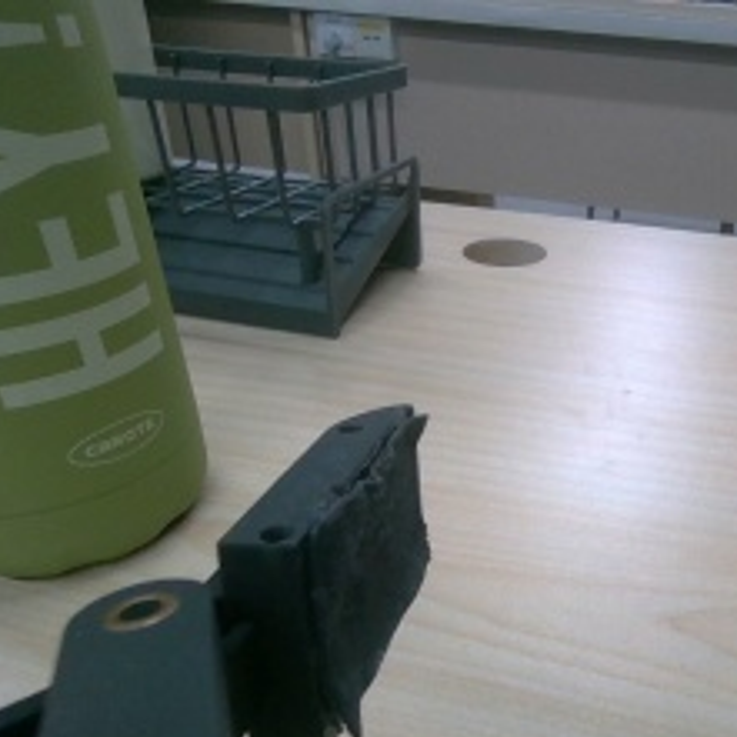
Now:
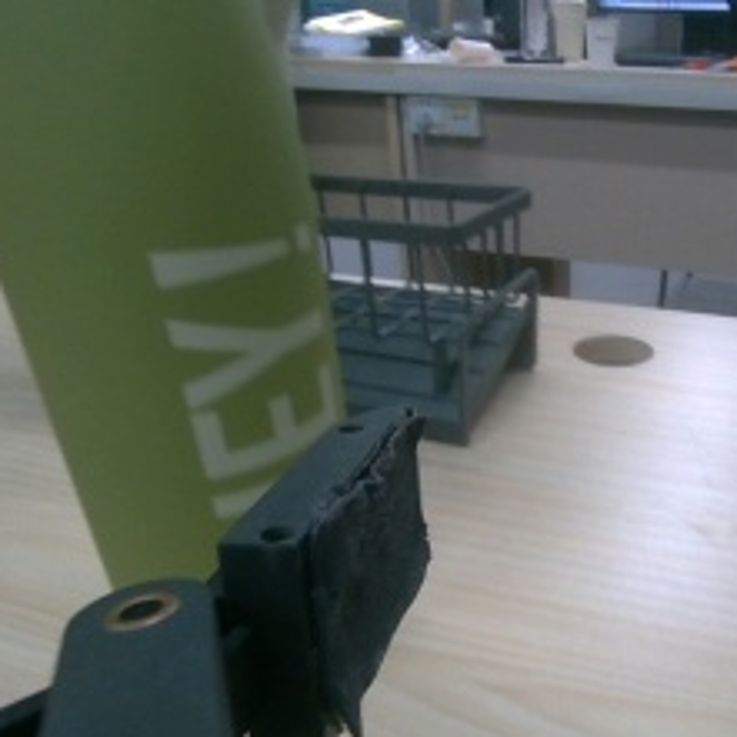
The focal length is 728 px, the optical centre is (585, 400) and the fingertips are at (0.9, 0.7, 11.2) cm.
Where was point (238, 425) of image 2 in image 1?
[0, 246]
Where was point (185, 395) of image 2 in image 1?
out of view
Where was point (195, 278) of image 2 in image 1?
out of view
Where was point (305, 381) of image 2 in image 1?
[90, 207]
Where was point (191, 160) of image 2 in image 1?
out of view
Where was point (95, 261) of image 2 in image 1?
out of view
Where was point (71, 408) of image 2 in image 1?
out of view
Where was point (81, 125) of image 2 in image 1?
out of view
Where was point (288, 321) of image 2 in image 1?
[60, 130]
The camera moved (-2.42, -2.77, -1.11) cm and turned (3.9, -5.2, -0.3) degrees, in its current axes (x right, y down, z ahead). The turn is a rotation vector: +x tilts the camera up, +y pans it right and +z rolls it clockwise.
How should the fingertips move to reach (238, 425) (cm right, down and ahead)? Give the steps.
In image 1: (0, 246)
Lens distortion: small
With the camera's turn undone = (0, 246) rotated by (-3.9, 5.2, 0.3) degrees = (108, 303)
Shift in x = 108 - 238 = -130 px
Pixels from centre = 108 - 585 = -477 px
Depth = (focal length · move right - pixels from centre · move ahead) / shift = (728 · (-2.42) - (-477) · (-1.11)) / (-130) = (-1761.76 - 529.47) / (-130) = -2291.23 / (-130) = 17.6 cm
Right of the camera = (x - centre x) · depth / focal length = (238 - 585) · 17.6 / 728 = -8.4 cm
Down from the camera = (y - centre y) · depth / focal length = (425 - 400) · 17.6 / 728 = 0.6 cm
Offset = (right, down, depth) - fingertips = (-8.4, 0.6, 17.6) - (0.9, 0.7, 11.2) = (-9.3, -0.1, 6.4) cm
Is that point where the fingertips would close? no
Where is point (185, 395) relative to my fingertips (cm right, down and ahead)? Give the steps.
In image 1: out of view, so can't triangulate
Depth by eye ≈ 16.4 cm
Right of the camera = (x - centre x) · depth / focal length = (185 - 585) · 16.4 / 728 = -9.0 cm
Down from the camera = (y - centre y) · depth / focal length = (395 - 400) · 16.4 / 728 = -0.1 cm
Offset = (right, down, depth) - fingertips = (-9.0, -0.1, 16.4) - (0.9, 0.7, 11.2) = (-9.9, -0.8, 5.2) cm
Is that point where the fingertips would close? no
